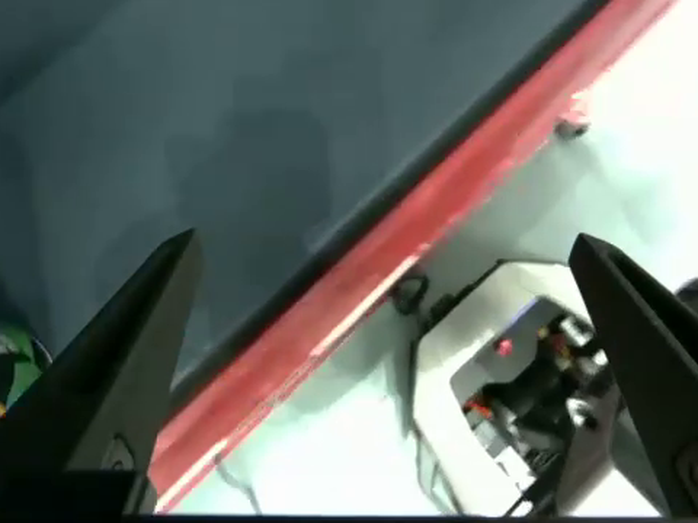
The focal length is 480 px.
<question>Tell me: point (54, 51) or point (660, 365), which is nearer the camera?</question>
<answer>point (660, 365)</answer>
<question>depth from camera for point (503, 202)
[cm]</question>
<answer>114.8 centimetres</answer>
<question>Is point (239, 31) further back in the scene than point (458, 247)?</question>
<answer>no</answer>
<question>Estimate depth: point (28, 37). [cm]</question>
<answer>20.7 centimetres</answer>
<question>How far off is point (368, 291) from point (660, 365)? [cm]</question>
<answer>14.5 centimetres</answer>
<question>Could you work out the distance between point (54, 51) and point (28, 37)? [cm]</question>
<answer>1.3 centimetres</answer>
